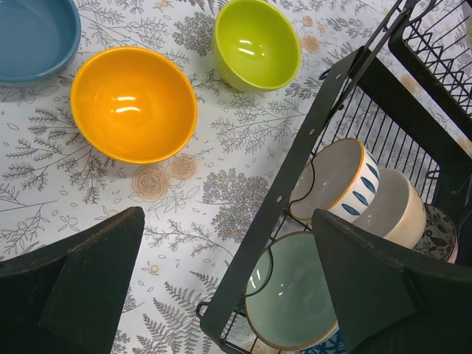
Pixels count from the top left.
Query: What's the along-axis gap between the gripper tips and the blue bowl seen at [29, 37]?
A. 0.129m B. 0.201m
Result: B
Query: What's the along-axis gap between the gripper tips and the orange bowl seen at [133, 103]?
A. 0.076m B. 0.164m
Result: B
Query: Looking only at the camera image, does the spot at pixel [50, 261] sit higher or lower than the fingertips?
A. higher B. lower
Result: B
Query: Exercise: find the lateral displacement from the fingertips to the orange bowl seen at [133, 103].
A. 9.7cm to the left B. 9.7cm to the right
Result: A
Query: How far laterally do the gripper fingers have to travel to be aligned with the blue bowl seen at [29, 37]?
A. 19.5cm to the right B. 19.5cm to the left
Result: B
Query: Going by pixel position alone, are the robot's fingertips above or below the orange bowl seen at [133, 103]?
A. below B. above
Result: A
